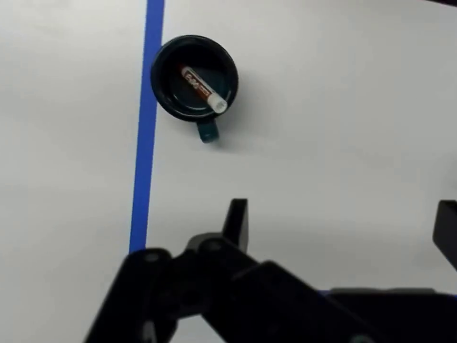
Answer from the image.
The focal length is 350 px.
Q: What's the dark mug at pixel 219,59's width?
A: That'd be about 10.5 cm.
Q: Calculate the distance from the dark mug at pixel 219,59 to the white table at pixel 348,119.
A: They're about 23.6 cm apart.
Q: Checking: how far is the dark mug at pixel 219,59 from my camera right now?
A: 43.4 cm.
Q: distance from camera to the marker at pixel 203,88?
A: I'd say 43.5 cm.
